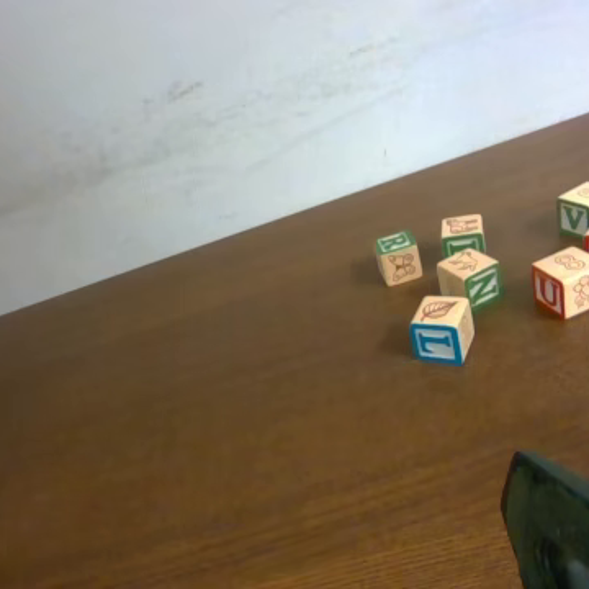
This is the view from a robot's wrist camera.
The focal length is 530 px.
Which way must the camera pan, left or right, for the bold green-framed letter to leave the frame without ever passing the middle?
left

If the orange-marked block located at [571, 283] tows the bold green-framed letter behind it, which way is the pair heading in the image, left or right?
right

The arm sets a ruler down so it separates the orange-marked block located at [571, 283] from the blue-faced block located at [442, 329]. Which side of the ruler is the blue-faced block located at [442, 329] on in the image, left or right?
left

If the camera pans left, does the blue-faced block located at [442, 329] leave the frame earlier or later than whatever is at the centre right now?
earlier

